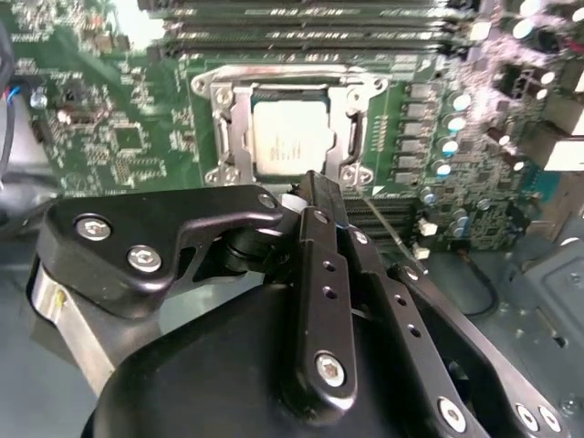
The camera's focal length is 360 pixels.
- nearer the camera, point [489, 207] or point [248, 388]: point [248, 388]
- lens-to-point [266, 377] distance: 6.4 centimeters
- far object point [443, 273] vs point [65, 227]: point [443, 273]
- point [291, 330] camera depth: 7.1 centimeters
